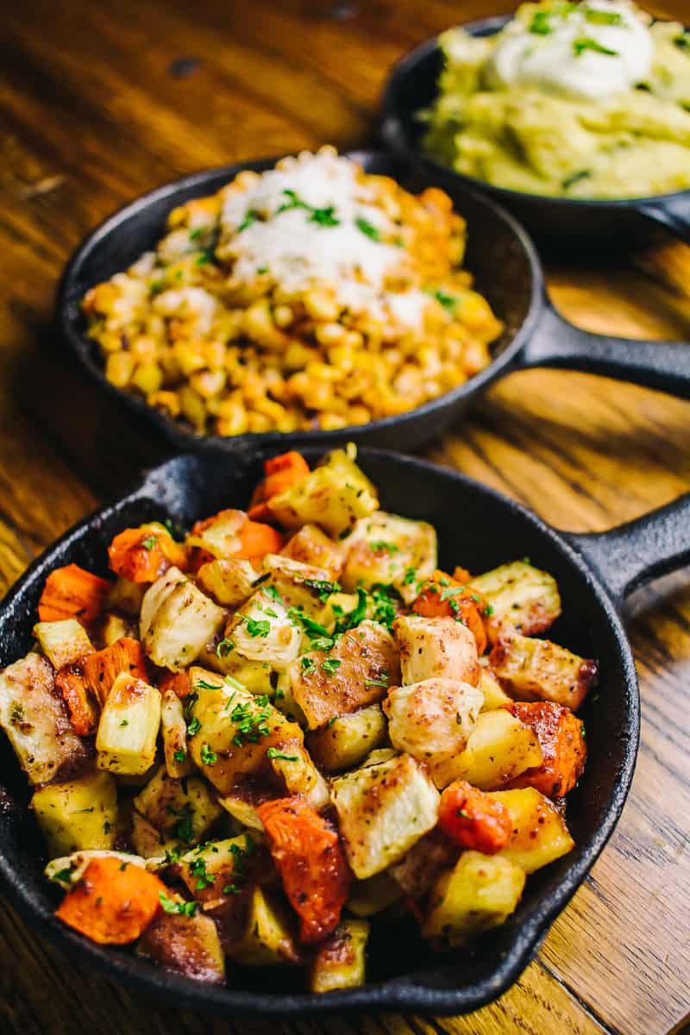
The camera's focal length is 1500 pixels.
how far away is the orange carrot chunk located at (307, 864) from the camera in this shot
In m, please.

0.352 meters

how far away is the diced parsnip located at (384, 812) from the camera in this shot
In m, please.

0.352 meters

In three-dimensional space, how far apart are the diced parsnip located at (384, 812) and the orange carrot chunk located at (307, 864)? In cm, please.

2.2 centimeters

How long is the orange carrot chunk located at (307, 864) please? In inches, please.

1.3 inches

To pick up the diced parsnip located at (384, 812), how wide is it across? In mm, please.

25 millimeters

